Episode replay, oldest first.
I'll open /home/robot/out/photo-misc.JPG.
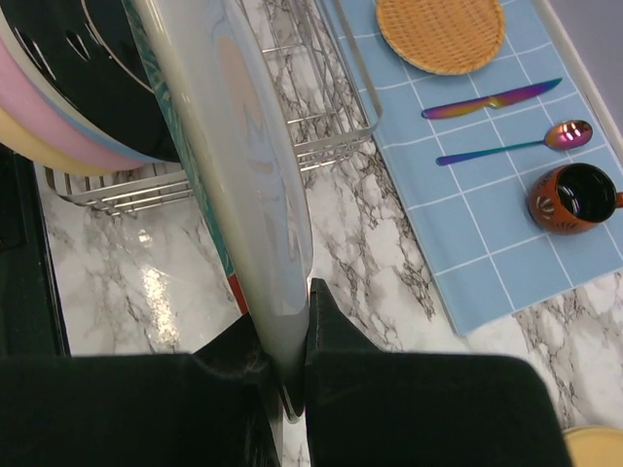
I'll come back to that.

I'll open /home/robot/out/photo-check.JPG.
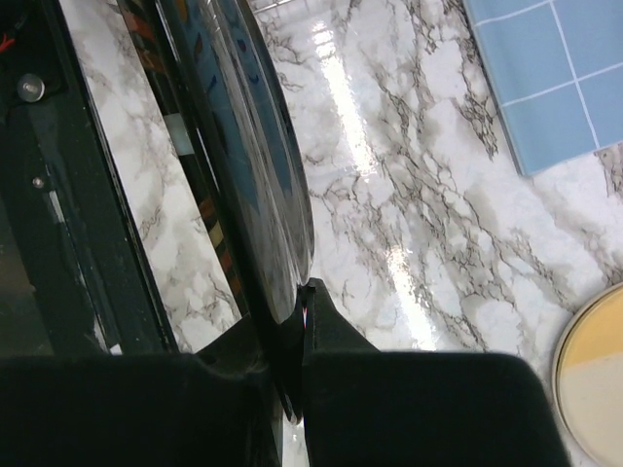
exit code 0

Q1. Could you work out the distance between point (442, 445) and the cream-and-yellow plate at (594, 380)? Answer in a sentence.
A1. The segment joining point (442, 445) and the cream-and-yellow plate at (594, 380) has a length of 18.1 inches.

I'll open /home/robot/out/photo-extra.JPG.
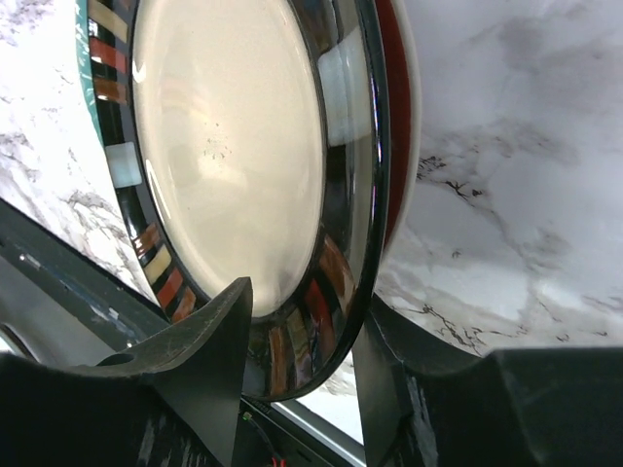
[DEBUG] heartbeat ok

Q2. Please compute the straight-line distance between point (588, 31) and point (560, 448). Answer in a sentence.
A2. Taking depth into account, point (588, 31) and point (560, 448) are 5.3 inches apart.

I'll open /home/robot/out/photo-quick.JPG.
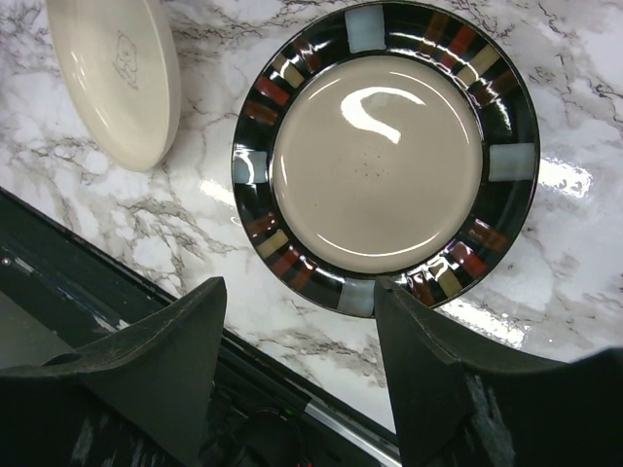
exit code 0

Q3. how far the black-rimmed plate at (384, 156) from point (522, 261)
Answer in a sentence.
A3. Going straight from the black-rimmed plate at (384, 156) to point (522, 261) covers 5.0 inches.

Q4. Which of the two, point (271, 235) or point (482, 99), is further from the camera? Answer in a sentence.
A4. For point (271, 235) versus point (482, 99), the deeper object is point (271, 235).

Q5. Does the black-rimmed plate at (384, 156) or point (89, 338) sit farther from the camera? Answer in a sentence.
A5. As for the black-rimmed plate at (384, 156) and point (89, 338), the farther away is point (89, 338).

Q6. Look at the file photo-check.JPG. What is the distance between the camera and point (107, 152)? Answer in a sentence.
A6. The depth of point (107, 152) is 16.4 inches.

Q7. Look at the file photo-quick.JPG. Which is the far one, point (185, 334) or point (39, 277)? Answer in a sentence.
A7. Comparing how far point (185, 334) and point (39, 277) are from the camera, the farther is point (39, 277).

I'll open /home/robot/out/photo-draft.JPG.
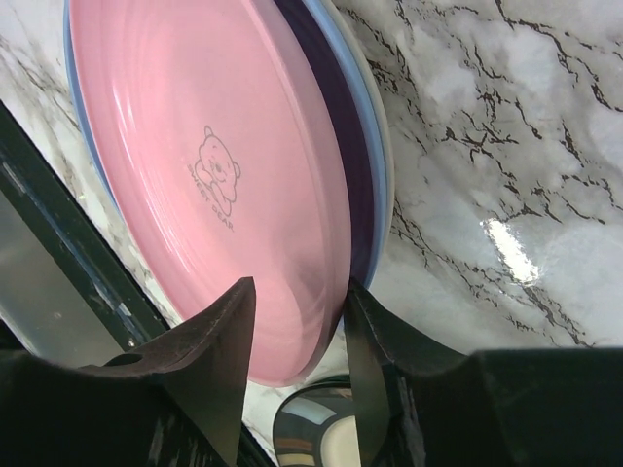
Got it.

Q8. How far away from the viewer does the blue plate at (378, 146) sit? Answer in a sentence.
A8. The blue plate at (378, 146) sits 4.7 inches from the camera.

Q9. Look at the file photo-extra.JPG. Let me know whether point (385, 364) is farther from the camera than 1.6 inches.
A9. yep

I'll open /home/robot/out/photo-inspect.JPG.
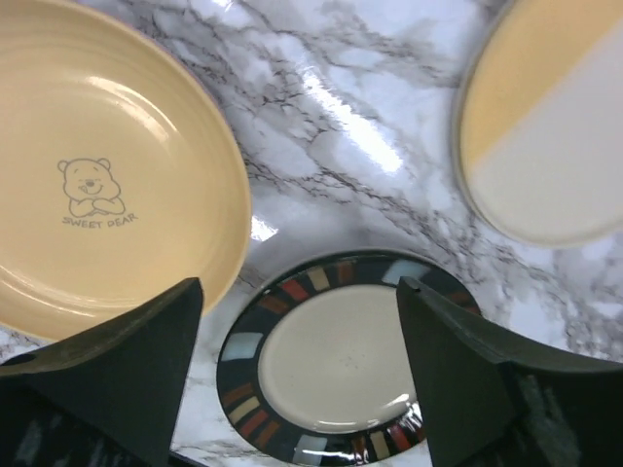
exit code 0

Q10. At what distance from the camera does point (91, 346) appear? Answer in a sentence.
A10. The distance from the camera to point (91, 346) is 3.3 inches.

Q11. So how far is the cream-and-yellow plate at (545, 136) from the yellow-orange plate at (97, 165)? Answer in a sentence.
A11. From the cream-and-yellow plate at (545, 136) to the yellow-orange plate at (97, 165) it is 12.0 inches.

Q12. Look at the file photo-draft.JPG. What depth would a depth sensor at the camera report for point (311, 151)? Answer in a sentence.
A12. Point (311, 151) has a depth from the camera of 4.3 inches.

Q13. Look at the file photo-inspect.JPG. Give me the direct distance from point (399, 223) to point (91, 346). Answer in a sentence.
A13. The vector from point (399, 223) to point (91, 346) has a length of 9.9 inches.

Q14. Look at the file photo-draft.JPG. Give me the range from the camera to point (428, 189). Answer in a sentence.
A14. The depth of point (428, 189) is 6.4 inches.

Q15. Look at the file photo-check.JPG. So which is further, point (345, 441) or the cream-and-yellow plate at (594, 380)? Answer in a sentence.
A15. From the camera's viewpoint, the farther of point (345, 441) and the cream-and-yellow plate at (594, 380) is the cream-and-yellow plate at (594, 380).

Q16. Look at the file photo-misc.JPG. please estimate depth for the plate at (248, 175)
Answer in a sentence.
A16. The camera sees the plate at (248, 175) at a depth of 2.5 inches.

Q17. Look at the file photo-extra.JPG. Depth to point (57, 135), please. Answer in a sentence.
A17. Seen from the camera, point (57, 135) lies at a depth of 13.2 inches.

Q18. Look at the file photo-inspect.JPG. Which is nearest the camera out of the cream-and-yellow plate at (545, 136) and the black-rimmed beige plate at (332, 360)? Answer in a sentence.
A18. Of the cream-and-yellow plate at (545, 136) and the black-rimmed beige plate at (332, 360), the one in front from the camera's view is the cream-and-yellow plate.

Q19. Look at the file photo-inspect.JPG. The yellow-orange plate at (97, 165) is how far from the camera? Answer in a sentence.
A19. The yellow-orange plate at (97, 165) is at a depth of 9.2 inches.

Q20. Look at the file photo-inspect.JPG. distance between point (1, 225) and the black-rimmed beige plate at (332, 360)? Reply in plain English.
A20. Straight-line distance, point (1, 225) to the black-rimmed beige plate at (332, 360): 10.1 inches.

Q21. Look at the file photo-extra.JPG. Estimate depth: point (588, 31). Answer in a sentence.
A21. Measured from the camera, point (588, 31) is 4.6 inches away.

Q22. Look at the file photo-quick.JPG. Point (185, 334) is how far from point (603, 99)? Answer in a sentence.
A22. The vector from point (603, 99) to point (185, 334) has a length of 11.6 inches.

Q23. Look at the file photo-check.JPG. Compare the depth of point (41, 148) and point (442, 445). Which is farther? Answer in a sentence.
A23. Ranking point (41, 148) and point (442, 445) by depth, the farther comes out as point (41, 148).

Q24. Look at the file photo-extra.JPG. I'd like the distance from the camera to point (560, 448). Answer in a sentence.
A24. The distance between the camera and point (560, 448) comes out to 1.1 inches.

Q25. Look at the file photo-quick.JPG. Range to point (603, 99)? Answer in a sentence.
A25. The distance from the camera to point (603, 99) is 9.9 inches.

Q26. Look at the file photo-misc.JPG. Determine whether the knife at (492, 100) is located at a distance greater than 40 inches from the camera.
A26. nope

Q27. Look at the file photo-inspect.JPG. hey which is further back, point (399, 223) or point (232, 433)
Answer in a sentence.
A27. For point (399, 223) versus point (232, 433), the deeper object is point (232, 433).

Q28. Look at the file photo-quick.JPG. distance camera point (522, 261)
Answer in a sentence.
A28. The estimated depth of point (522, 261) from the camera is 11.0 inches.

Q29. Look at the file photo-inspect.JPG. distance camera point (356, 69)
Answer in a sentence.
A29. The distance from the camera to point (356, 69) is 9.8 inches.

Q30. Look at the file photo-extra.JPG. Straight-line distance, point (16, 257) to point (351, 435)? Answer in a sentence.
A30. The segment joining point (16, 257) and point (351, 435) has a length of 21.9 inches.

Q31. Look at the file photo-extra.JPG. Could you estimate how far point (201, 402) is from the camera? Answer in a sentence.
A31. From the look of it, point (201, 402) is 3.4 inches from the camera.

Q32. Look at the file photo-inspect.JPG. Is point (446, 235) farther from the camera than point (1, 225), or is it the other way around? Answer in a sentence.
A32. Between point (446, 235) and point (1, 225), the one lying at greater depth is point (446, 235).

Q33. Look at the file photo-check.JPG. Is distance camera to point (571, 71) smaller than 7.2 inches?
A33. nope

